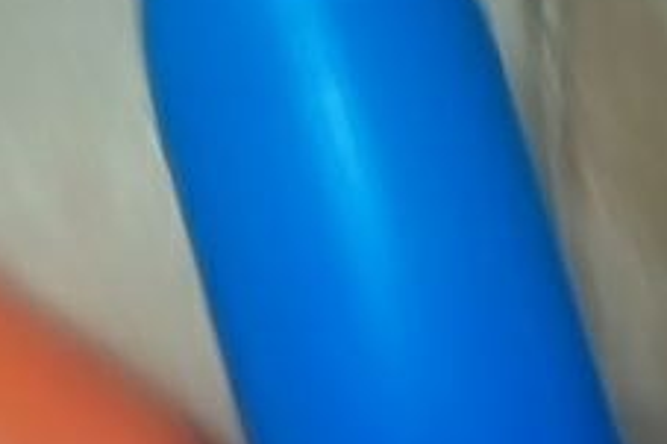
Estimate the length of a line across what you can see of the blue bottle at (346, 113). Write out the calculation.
Real span ≈ 3.1 cm
Endpoints: (171, 164), (501, 70)
Apparent span = √((501 - 171)² + (164 - 70)²) = 343 px
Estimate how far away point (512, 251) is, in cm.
8.2
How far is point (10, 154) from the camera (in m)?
0.110
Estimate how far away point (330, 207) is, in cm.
8.0
